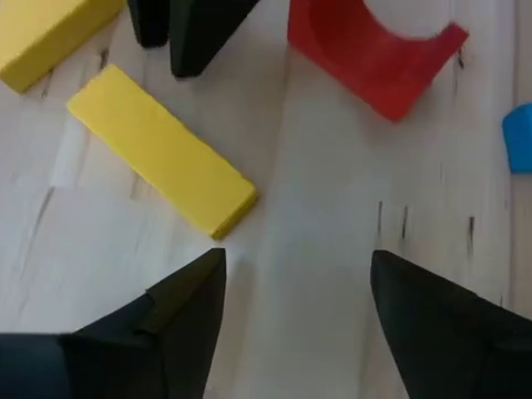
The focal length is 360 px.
In image terms, is the red block @ (376, 50) left of the end effector?
Nope

Looking down the gripper's axis, how far ahead of the tips is the red block @ (376, 50)? Use cm. Digits only.
6.0

